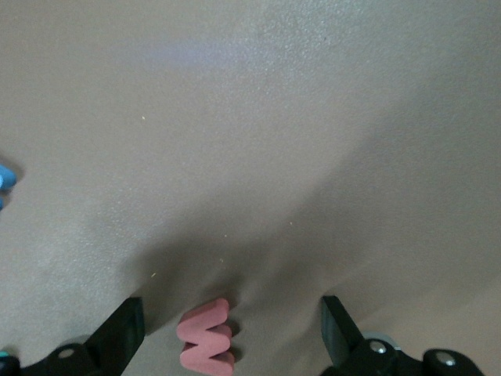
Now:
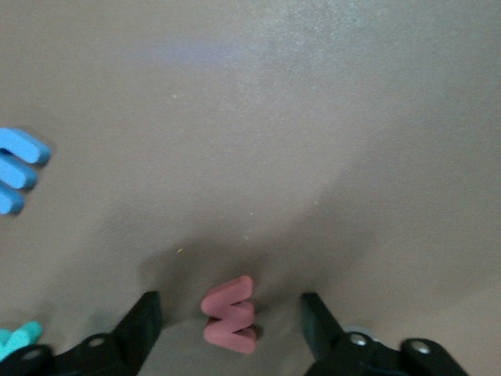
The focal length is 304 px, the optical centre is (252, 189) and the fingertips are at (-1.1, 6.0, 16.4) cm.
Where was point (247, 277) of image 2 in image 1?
[223, 301]
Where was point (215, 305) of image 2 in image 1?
[190, 330]
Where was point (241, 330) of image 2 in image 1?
[218, 355]
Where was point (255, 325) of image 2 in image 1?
[233, 348]
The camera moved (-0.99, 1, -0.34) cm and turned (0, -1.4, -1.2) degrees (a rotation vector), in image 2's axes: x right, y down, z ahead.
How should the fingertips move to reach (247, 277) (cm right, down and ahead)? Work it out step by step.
Match in image 1: (223, 301)
Lens distortion: small
Without the rotation = (223, 301) rotated by (0, 1.4, 1.2) degrees = (228, 300)
Disparity in y = 300 − 277 = 23 px
Pixels from centre = 300 − 189 = 111 px
Depth = (focal length × move down − pixels from centre × move ahead) / disparity = (304 × 1 − 111 × (-0.34)) / 23 = (304 − (-37.74)) / 23 = 341.74 / 23 = 14.9 cm
Right of the camera = (x − centre x) × depth / focal length = (247 − 252) × 14.9 / 304 = -0.2 cm
Down from the camera = (y − centre y) × depth / focal length = (277 − 189) × 14.9 / 304 = 4.3 cm
From the fingertips = (right, down, depth) − fingertips = (-0.2, 4.3, 14.9) − (-1.1, 6.0, 16.4) = (0.9, -1.7, -1.5) cm
Would the fingertips close on that exact spot? maybe
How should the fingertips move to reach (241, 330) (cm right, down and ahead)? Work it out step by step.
Match in image 1: (218, 355)
Lens distortion: small
Without the rotation = (218, 355) rotated by (0, 1.4, 1.2) degrees = (222, 354)
Disparity in y = 354 − 330 = 24 px
Pixels from centre = 354 − 189 = 165 px
Depth = (focal length × move down − pixels from centre × move ahead) / disparity = (304 × 1 − 165 × (-0.34)) / 24 = (304 − (-56.1)) / 24 = 360.1 / 24 = 15.0 cm
Right of the camera = (x − centre x) × depth / focal length = (241 − 252) × 15.0 / 304 = -0.5 cm
Down from the camera = (y − centre y) × depth / focal length = (330 − 189) × 15.0 / 304 = 7.0 cm
From the fingertips = (right, down, depth) − fingertips = (-0.5, 7.0, 15.0) − (-1.1, 6.0, 16.4) = (0.6, 1.0, -1.4) cm
Would the fingertips close on that exact spot? yes
